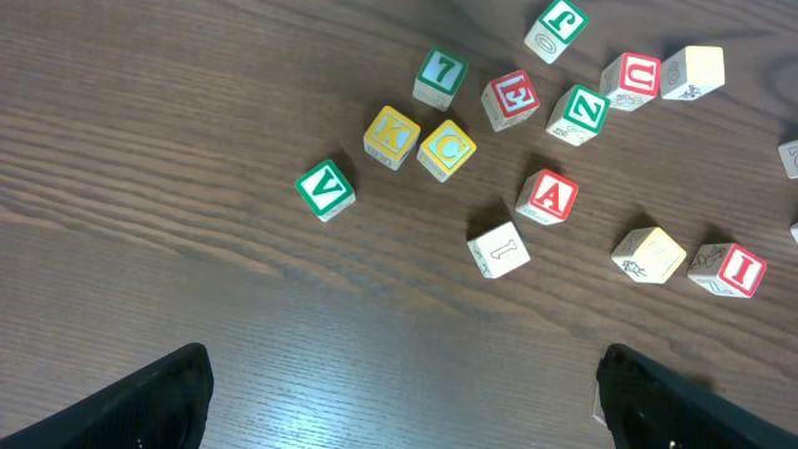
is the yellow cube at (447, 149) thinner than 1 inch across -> Nope
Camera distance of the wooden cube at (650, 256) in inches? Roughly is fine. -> Along the camera's viewing axis, the wooden cube at (650, 256) is 11 inches out.
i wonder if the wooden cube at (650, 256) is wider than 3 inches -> Nope
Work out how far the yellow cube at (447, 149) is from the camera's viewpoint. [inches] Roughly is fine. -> The depth of the yellow cube at (447, 149) is 11 inches.
